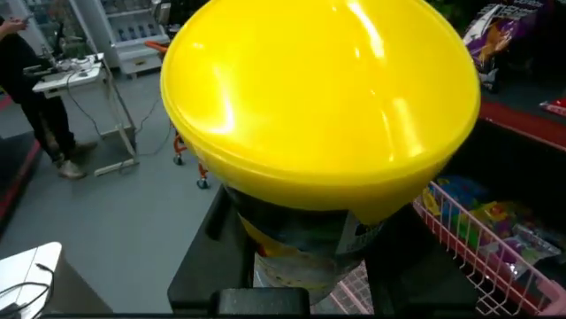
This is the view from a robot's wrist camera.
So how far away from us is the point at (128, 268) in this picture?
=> Around 151.2 cm
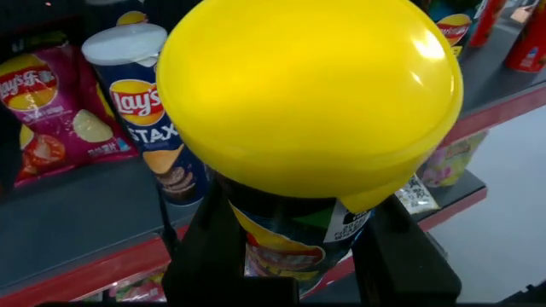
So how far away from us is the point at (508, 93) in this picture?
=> Around 48.6 cm
